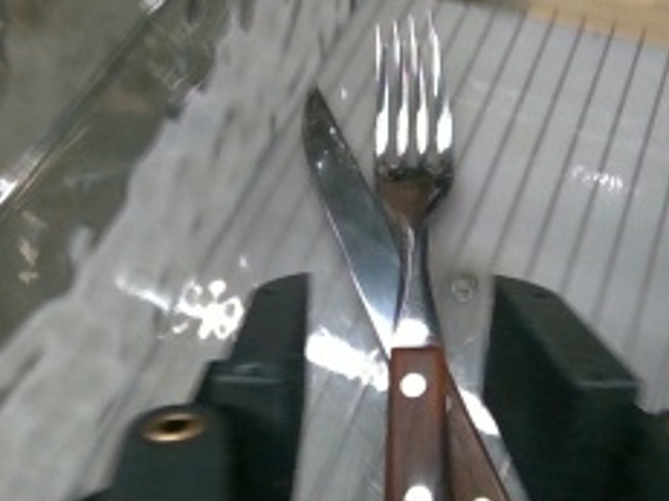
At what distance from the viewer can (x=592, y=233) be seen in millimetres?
182

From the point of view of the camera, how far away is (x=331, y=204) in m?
0.190

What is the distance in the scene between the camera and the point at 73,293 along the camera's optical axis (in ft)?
0.615

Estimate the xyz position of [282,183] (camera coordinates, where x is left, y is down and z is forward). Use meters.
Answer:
(0.016, -0.021, 0.200)

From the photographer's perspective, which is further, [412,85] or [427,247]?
[412,85]

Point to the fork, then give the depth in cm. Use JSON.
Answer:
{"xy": [409, 128], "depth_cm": 20.4}

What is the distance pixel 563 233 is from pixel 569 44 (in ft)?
0.250

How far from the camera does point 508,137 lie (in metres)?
0.201

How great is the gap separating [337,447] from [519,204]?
0.089 m

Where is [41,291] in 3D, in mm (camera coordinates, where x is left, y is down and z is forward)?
(86, 12, 185)

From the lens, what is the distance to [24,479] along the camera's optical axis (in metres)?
0.161

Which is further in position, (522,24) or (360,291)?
(522,24)

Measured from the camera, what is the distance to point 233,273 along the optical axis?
186 mm

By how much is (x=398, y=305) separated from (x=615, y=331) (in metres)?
0.058

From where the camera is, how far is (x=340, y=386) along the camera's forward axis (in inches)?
6.55

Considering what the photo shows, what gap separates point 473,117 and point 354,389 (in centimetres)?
9.8

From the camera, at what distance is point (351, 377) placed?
0.167 meters

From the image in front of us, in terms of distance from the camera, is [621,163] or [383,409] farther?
[621,163]
